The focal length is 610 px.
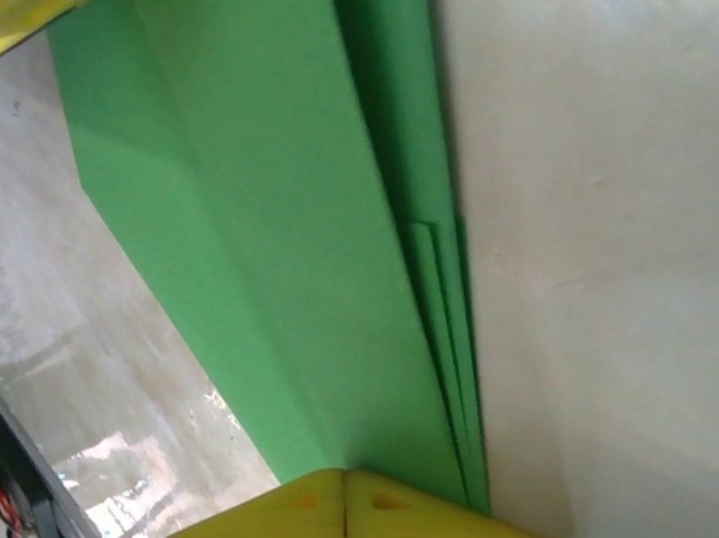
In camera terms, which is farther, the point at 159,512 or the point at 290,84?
the point at 159,512

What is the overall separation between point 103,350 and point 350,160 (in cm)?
12.2

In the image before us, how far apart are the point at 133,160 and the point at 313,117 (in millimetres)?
57

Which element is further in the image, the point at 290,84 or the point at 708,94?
the point at 290,84

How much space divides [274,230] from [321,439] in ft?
0.113

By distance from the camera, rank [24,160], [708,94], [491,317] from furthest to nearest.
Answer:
[24,160]
[491,317]
[708,94]

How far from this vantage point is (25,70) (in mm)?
142

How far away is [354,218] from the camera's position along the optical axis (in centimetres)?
7.2

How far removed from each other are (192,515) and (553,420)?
0.392 ft

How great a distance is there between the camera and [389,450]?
0.272 feet

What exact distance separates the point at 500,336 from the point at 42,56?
0.120 meters

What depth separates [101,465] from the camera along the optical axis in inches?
8.09

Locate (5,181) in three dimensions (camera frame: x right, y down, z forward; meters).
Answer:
(-0.109, -0.027, 0.184)

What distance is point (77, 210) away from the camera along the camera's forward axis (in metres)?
0.145

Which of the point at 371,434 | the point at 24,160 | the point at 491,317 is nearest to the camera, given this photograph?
the point at 491,317

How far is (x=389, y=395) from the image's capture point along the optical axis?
0.258ft

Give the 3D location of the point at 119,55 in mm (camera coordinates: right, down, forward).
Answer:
(-42, -37, 104)

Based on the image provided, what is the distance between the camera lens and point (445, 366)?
70 millimetres

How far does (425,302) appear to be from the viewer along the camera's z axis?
0.070 metres

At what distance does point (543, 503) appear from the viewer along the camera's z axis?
6.7 cm

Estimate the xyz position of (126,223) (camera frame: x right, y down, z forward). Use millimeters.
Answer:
(-48, -10, 125)

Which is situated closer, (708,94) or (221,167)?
(708,94)

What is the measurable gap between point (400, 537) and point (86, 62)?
3.93 inches
